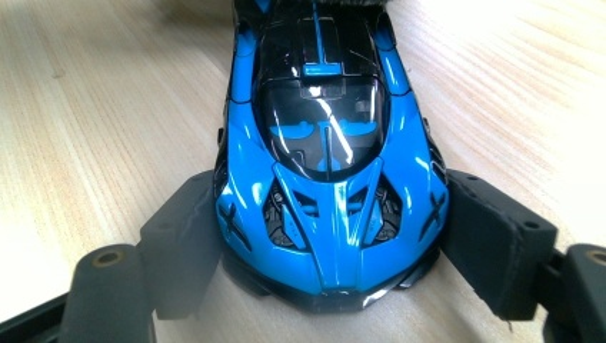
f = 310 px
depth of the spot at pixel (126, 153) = 123 millimeters.
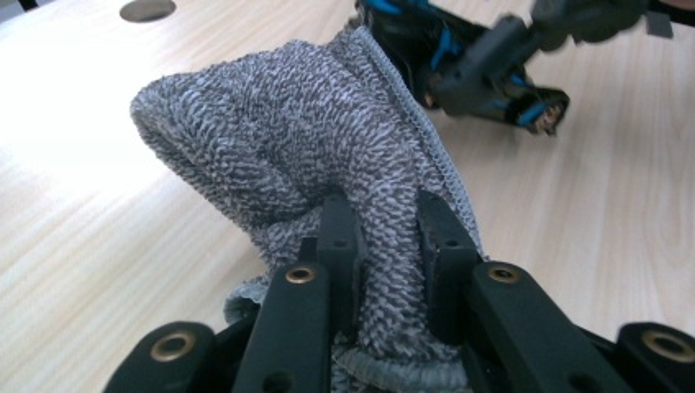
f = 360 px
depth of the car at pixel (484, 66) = 134 millimeters.
